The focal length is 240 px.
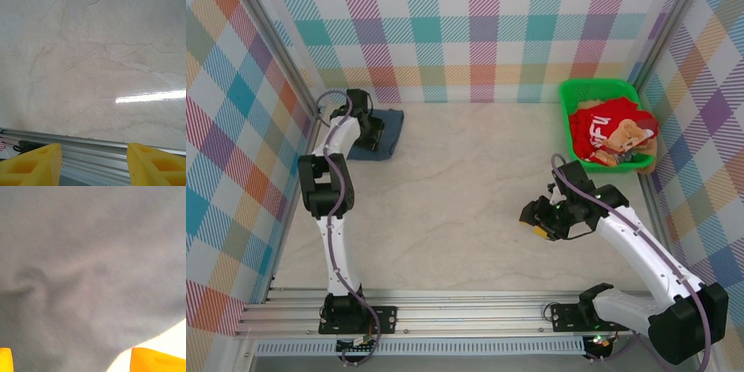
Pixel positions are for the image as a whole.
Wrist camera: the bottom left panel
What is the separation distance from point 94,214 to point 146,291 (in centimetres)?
7.0

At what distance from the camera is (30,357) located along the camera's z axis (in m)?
0.14

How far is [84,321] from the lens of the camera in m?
0.15

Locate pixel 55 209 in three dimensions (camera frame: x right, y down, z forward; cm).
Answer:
(-1.8, -3.4, 11.6)

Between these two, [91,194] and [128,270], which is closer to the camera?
[91,194]

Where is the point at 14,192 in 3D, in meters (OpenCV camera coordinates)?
(-0.035, -0.038, 0.102)

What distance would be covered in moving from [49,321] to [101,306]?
35 mm

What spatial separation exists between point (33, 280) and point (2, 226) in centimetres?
3.1

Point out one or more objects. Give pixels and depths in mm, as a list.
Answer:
- blue cloth (61, 231): 121 mm

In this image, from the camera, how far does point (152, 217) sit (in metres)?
0.15

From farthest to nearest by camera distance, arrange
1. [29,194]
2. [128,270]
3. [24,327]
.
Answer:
[128,270] > [24,327] > [29,194]

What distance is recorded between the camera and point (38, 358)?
14.1 centimetres

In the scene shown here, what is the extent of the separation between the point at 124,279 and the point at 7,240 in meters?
0.08

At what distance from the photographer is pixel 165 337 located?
0.669 ft

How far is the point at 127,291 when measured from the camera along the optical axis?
16.2 cm

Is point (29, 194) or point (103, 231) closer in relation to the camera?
point (29, 194)

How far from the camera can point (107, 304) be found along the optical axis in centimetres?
15.6

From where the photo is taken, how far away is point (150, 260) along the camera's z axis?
0.16m
